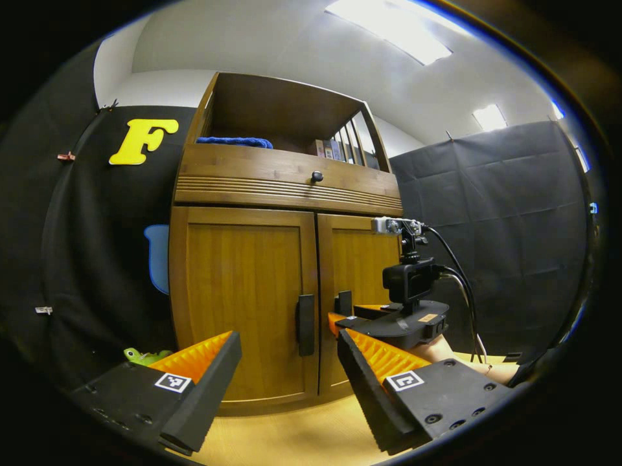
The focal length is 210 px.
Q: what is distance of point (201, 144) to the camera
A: 35.0 cm
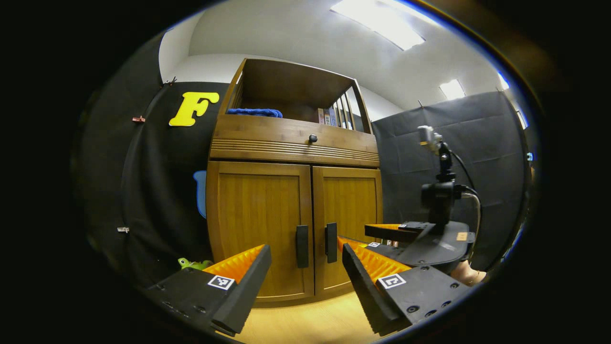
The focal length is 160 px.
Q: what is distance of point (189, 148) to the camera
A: 64.1 cm
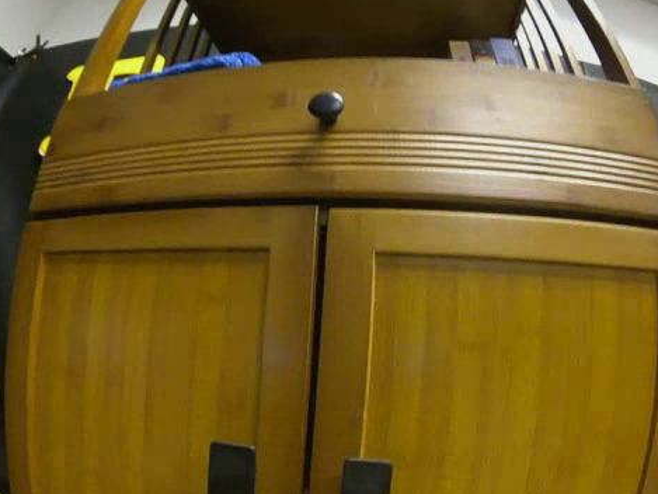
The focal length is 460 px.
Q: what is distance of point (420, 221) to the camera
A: 30.3 cm
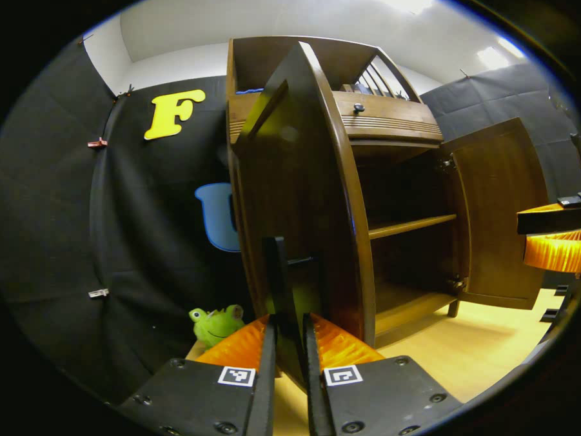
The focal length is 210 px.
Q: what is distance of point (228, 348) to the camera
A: 8.2 cm
